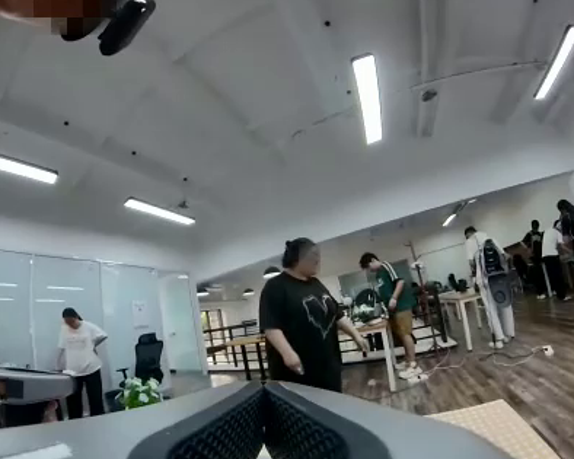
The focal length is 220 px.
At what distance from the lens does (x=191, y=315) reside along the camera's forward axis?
422.5 centimetres

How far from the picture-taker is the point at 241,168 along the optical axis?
3.872 m

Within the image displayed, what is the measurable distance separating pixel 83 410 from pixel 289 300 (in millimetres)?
3047

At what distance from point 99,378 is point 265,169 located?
13.626 ft

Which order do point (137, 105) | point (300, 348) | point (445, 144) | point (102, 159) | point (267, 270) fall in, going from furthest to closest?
point (267, 270) → point (445, 144) → point (102, 159) → point (137, 105) → point (300, 348)

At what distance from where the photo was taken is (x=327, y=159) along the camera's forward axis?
4044 millimetres

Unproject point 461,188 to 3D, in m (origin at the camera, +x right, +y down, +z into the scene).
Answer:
(2.693, -0.719, 3.024)

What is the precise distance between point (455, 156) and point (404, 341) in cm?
298.0

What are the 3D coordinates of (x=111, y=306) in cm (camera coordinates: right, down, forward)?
(-277.6, 113.0, 270.3)

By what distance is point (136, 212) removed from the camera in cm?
379.1

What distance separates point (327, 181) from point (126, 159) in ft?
10.735

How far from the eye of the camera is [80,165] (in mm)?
2482

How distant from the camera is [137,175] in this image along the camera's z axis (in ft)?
10.300

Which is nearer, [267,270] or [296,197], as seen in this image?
[296,197]

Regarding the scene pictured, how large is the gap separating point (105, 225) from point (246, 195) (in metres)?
2.766

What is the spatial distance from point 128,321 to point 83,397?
1443 millimetres

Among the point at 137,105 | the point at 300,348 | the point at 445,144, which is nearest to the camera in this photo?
the point at 300,348

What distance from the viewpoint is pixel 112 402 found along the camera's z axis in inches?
76.84

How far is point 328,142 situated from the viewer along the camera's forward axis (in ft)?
11.963

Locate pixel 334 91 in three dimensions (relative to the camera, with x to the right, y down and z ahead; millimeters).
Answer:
(632, -1825, 2736)

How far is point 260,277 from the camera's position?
215.29 inches

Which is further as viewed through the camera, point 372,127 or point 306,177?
point 306,177
